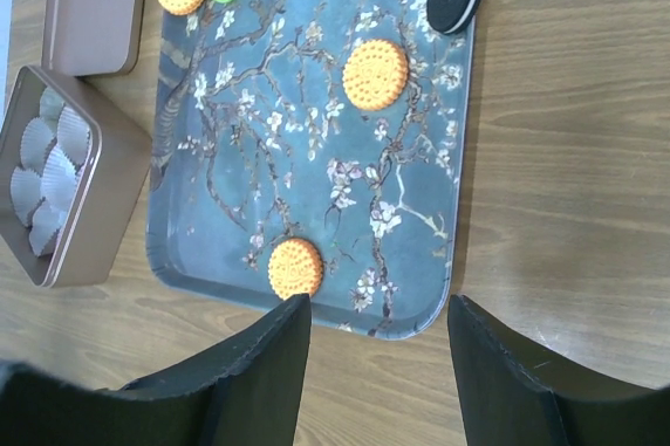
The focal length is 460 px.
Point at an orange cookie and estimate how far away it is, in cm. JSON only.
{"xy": [376, 71], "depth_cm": 30.9}
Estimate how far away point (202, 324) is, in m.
0.420
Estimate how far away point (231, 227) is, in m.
0.394
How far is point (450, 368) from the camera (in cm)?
29.8
